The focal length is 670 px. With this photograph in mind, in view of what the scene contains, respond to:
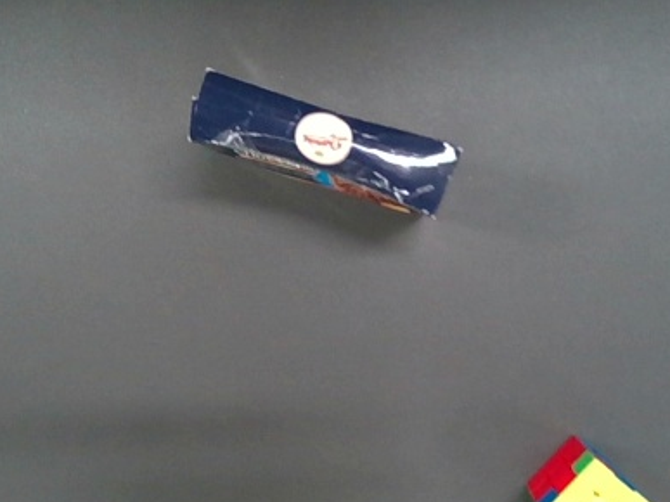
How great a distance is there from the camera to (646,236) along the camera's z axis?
0.499 metres

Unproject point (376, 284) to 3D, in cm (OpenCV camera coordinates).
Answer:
(3.1, 2.6, 51.1)

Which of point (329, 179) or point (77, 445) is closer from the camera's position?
point (329, 179)

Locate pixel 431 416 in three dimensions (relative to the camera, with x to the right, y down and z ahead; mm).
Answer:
(75, 129, 514)

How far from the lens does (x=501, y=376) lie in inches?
20.07

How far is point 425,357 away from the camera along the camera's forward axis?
51.2 centimetres

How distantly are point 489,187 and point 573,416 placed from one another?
188mm

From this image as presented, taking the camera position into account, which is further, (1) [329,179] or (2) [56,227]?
(2) [56,227]

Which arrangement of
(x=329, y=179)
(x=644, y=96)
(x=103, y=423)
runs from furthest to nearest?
1. (x=103, y=423)
2. (x=644, y=96)
3. (x=329, y=179)

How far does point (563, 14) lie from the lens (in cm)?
49.5

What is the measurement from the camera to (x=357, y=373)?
1.691 ft

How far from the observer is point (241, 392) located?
20.50 inches

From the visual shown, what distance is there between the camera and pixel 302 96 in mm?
507

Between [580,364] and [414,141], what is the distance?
238 mm

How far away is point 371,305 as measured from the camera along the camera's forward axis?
20.17 inches

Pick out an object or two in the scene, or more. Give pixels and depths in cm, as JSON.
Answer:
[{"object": "cube", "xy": [589, 499], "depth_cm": 45.5}]

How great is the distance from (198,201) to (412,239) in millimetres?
167

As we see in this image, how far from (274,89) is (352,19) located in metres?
0.076
